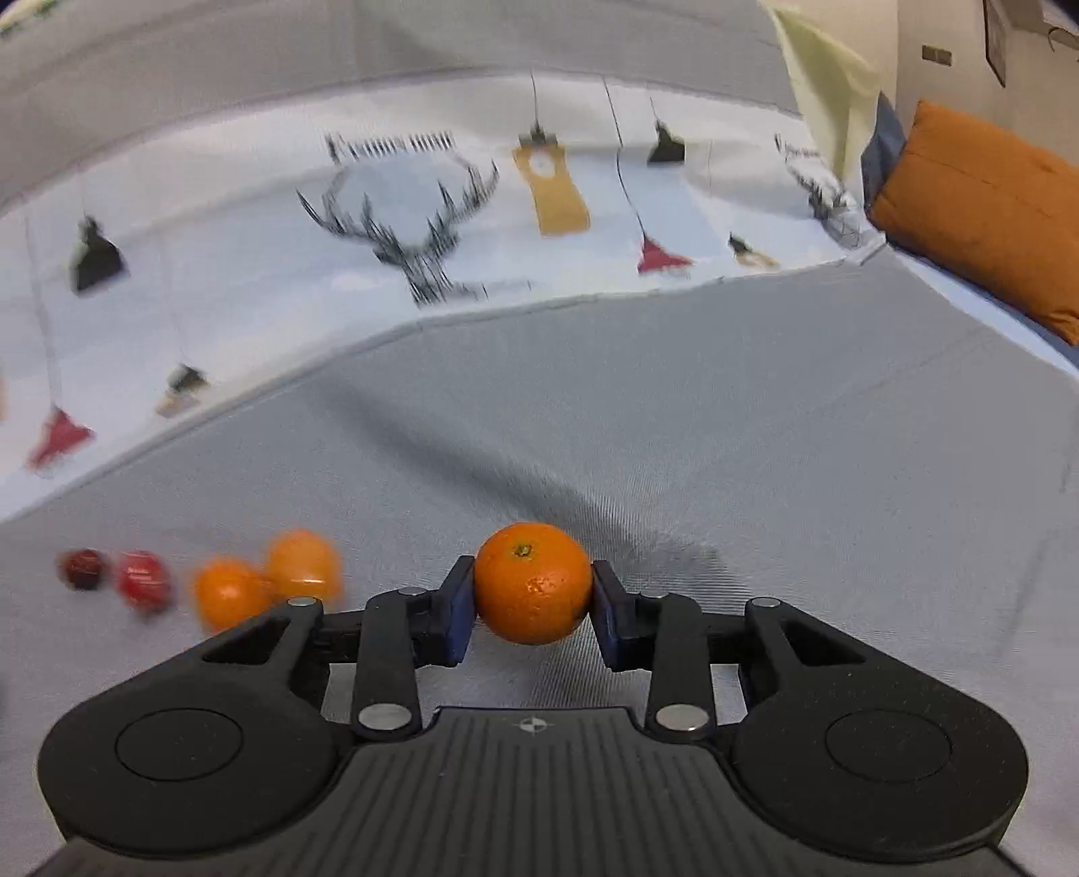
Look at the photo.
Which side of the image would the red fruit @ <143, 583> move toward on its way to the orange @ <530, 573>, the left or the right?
Right.
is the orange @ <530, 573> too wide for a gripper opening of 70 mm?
No.
